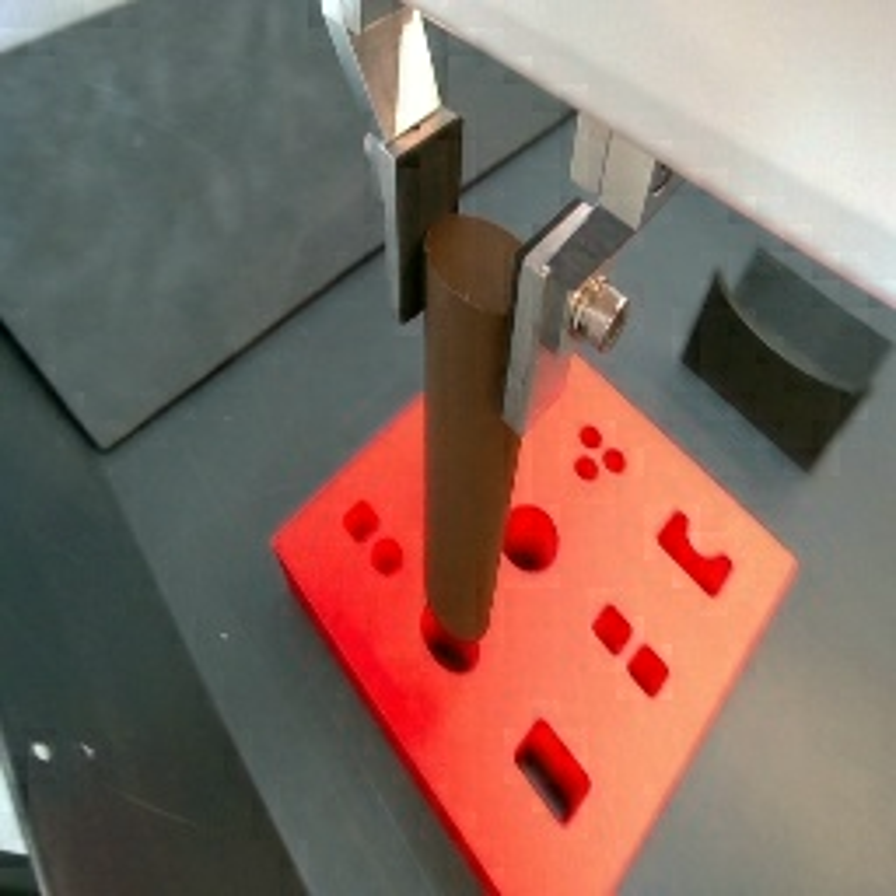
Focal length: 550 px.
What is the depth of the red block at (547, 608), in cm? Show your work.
Real size ≈ 22.8 cm
Edge pixels: (401, 755), (690, 466)
Apparent size = √((690 - 401)² + (755 - 466)²) = 409 px
Distance = focal length × real size / apparent size = 550 × 22.8 / 409 = 30.7 cm
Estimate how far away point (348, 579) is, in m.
0.325
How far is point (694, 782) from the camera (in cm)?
32.1
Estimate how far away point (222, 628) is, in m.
0.362
